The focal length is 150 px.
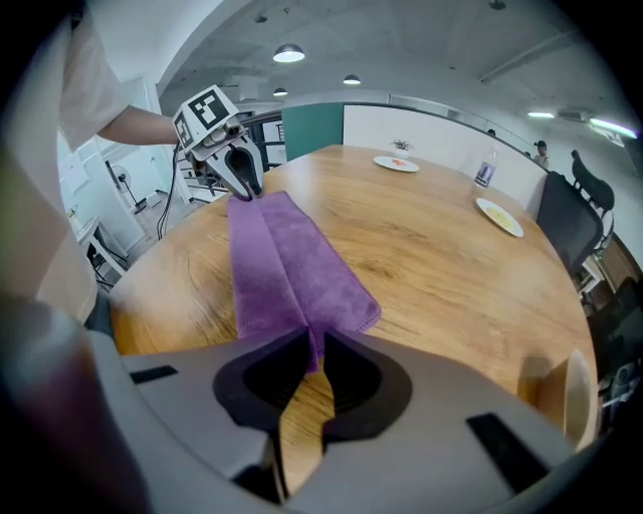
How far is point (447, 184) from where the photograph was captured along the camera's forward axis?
1.176 ft

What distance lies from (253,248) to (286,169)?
0.347 meters

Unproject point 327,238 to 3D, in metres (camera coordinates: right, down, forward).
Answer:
(0.010, -0.020, 0.201)

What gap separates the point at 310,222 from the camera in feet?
0.733

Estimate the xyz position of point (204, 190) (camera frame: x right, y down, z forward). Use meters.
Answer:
(-2.067, -1.136, 2.215)

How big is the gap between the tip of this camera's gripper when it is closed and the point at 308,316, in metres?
0.031

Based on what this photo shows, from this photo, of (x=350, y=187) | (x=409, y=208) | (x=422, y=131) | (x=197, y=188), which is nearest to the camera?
(x=409, y=208)

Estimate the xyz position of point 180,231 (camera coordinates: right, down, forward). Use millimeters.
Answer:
(-276, -44, 235)

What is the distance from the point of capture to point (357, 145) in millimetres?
661

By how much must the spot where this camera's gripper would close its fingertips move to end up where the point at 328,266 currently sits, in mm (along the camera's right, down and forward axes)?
(16, -38, 60)

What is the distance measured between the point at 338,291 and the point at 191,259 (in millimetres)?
213

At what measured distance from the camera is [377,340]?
0.257 feet

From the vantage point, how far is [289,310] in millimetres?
136

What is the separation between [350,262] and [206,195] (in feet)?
9.396

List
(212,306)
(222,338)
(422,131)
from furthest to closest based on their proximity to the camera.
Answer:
(422,131) > (212,306) > (222,338)

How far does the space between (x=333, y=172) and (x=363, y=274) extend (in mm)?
332

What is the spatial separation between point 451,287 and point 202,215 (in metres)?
0.437

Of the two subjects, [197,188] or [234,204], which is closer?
[234,204]

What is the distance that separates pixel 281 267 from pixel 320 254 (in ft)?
0.158

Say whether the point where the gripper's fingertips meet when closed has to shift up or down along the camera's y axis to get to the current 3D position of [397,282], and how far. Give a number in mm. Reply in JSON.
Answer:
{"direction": "up", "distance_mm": 21}

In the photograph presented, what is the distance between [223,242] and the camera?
0.671 ft

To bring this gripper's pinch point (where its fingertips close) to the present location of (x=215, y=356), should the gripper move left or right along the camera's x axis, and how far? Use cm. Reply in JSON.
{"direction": "left", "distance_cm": 4.0}

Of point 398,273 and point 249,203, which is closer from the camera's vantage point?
point 398,273

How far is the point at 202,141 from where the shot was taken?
0.555ft

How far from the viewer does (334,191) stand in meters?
0.299

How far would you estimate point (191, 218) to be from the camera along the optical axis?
26.5 cm

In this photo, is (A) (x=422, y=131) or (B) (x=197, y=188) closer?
(A) (x=422, y=131)
